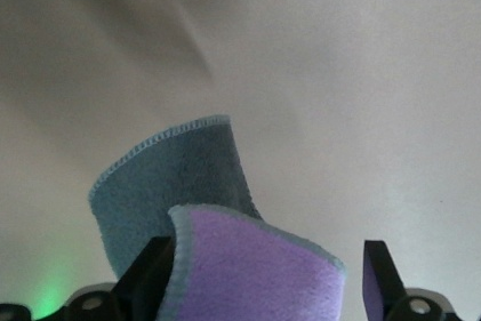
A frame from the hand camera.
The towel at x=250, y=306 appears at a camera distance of fourteen centimetres.
